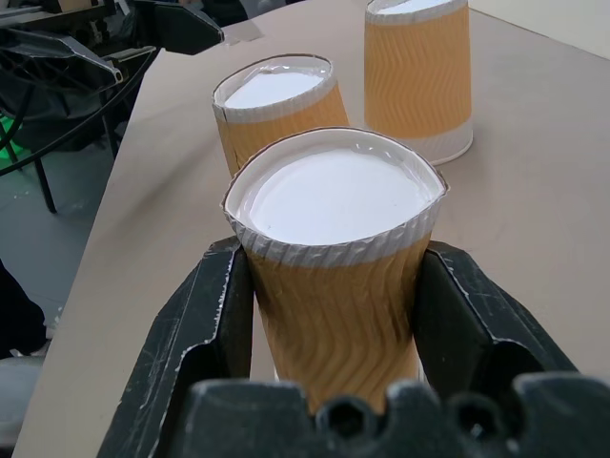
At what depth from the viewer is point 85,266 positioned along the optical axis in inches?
9.01

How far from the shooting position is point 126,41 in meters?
0.241

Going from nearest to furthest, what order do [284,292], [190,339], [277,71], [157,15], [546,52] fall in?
[190,339]
[284,292]
[277,71]
[157,15]
[546,52]

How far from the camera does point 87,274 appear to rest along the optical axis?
0.732ft

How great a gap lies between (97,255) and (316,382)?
0.193 m

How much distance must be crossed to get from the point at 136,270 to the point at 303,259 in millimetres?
172

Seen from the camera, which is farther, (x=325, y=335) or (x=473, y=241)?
(x=473, y=241)

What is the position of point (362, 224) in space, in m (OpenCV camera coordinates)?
(0.013, 0.000, 0.078)

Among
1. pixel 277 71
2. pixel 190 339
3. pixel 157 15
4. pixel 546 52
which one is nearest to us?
pixel 190 339

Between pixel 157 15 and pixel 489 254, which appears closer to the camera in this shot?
pixel 489 254

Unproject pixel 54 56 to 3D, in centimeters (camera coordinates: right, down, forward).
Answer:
(-10.6, -7.2, 16.4)

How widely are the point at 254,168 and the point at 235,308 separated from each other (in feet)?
0.142

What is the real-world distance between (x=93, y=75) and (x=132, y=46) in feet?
0.319

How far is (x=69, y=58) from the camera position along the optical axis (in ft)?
0.530

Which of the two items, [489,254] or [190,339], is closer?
[190,339]

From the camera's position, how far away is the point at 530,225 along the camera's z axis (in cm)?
18.4

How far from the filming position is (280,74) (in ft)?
0.557

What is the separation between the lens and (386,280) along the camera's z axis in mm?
77

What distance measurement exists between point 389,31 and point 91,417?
0.227 m

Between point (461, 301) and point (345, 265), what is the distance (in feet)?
0.072

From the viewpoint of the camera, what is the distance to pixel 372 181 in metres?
0.094

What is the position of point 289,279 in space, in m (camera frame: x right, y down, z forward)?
(-0.002, 0.012, 0.079)

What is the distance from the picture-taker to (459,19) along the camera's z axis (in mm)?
194
